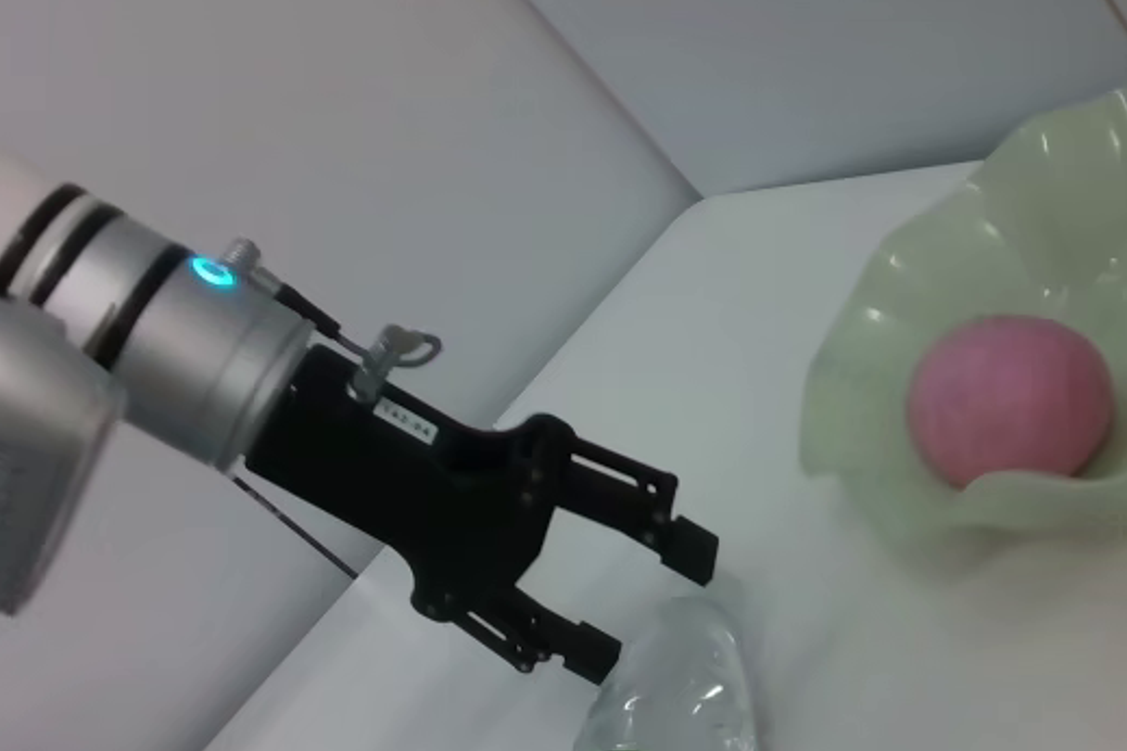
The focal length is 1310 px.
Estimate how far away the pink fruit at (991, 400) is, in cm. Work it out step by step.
Physical size ≈ 6.5 cm
Endpoints: (907, 411), (1112, 386)
Apparent size = √((1112 - 907)² + (411 - 386)²) = 207 px
Distance = focal length × physical size / apparent size = 1310 × 6.5 / 207 = 41.1 cm
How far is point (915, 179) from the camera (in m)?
0.695
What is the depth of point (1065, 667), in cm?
38.7
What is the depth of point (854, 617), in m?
0.470
